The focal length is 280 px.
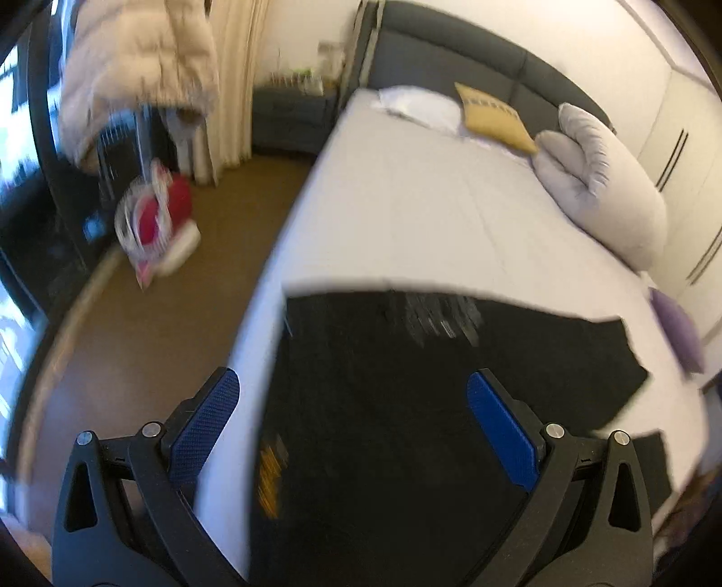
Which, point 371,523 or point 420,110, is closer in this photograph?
point 371,523

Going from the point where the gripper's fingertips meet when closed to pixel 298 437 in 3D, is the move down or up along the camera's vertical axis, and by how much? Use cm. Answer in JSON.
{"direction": "down", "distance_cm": 9.7}

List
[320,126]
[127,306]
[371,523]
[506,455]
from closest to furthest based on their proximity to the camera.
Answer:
[506,455], [371,523], [127,306], [320,126]

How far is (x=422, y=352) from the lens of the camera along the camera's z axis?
1.028ft

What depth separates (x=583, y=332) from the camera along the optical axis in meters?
0.406

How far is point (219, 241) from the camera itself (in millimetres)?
1270

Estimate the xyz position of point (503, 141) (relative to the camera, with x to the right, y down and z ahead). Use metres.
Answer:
(0.829, -0.853, 1.231)

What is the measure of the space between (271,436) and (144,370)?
3.148 ft

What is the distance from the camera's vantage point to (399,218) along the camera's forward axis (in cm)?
53.0

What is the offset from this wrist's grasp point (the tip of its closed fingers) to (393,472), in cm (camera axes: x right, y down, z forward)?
(3.7, 13.4, 9.5)

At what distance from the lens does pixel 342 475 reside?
0.215 meters

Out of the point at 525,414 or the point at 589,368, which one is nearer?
the point at 525,414

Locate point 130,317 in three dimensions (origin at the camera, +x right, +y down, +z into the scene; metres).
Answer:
(-0.983, 0.098, 0.935)

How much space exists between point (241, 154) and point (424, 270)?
175.1 cm

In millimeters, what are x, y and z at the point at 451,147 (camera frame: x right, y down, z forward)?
(400, -606, 995)

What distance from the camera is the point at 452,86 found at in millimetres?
1436

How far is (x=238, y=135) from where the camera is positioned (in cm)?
148.3

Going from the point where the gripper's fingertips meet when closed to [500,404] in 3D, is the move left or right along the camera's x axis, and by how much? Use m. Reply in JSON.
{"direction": "right", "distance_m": 0.052}

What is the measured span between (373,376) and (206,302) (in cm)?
101.0

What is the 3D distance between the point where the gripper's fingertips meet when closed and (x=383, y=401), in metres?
0.162

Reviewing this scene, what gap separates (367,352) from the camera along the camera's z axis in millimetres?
304

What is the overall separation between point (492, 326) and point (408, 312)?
12.9cm

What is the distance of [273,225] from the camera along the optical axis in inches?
55.58

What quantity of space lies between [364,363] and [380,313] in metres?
0.070

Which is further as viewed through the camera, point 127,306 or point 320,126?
point 320,126

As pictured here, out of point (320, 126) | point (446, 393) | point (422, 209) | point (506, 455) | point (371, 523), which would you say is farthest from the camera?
point (320, 126)

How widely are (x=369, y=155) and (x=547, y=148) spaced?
115.3 centimetres
